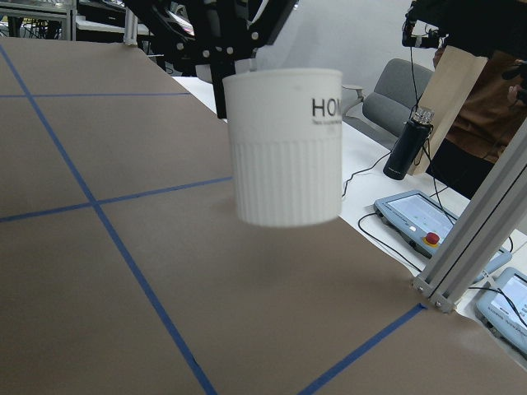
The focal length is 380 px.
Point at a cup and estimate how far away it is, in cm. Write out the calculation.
Pixel: (284, 115)
Opposite edges: (281, 69), (290, 225)
Apparent size = sqrt((290 - 281)**2 + (225 - 69)**2) = 156 px
True size ~ 10.9 cm
Distance = focal length * true size / apparent size = 380 * 10.9 / 156 = 26.6 cm
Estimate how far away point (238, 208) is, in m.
0.30
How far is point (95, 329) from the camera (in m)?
0.42
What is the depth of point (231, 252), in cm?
58.0
